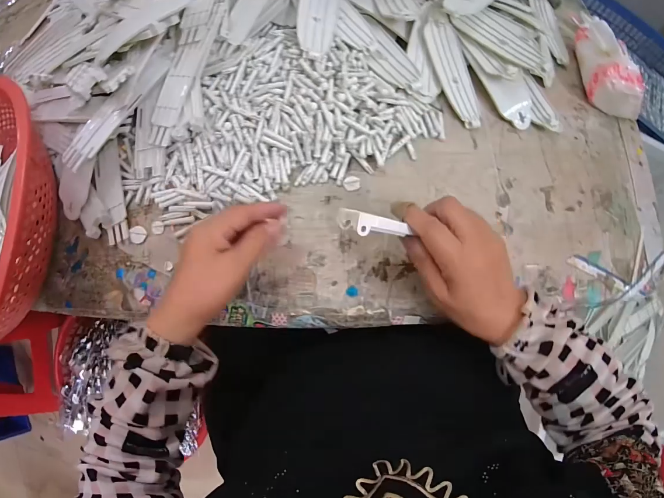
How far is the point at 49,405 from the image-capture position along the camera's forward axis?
1.037 metres

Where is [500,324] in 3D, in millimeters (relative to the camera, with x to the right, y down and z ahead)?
(139, 63, 270)

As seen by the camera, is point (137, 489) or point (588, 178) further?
point (588, 178)

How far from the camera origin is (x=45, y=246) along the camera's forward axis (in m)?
0.327

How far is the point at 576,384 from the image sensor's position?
0.812 feet

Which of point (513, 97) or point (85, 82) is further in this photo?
point (513, 97)

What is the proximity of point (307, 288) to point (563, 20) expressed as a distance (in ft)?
2.106

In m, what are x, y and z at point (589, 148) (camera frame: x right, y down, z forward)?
(0.377, -0.144, 0.411)

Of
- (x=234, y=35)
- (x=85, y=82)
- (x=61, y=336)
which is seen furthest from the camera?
(x=61, y=336)

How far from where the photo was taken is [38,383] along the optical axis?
1101 millimetres

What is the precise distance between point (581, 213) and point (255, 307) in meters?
0.426

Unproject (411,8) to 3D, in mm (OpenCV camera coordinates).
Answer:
(102, -308, 377)

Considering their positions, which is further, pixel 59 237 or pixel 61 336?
pixel 61 336

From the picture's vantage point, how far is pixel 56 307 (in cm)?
37.4

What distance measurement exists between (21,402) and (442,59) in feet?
6.616

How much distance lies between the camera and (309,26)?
368mm

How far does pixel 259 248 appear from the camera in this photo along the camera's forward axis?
0.299 metres

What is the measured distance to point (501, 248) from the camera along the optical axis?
27.6 cm

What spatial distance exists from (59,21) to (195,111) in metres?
0.448

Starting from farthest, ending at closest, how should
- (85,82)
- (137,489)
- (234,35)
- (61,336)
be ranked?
1. (61,336)
2. (234,35)
3. (85,82)
4. (137,489)

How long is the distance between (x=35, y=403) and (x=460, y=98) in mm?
1849

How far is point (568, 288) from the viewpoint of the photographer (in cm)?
37.4

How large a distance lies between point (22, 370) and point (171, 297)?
1504 millimetres
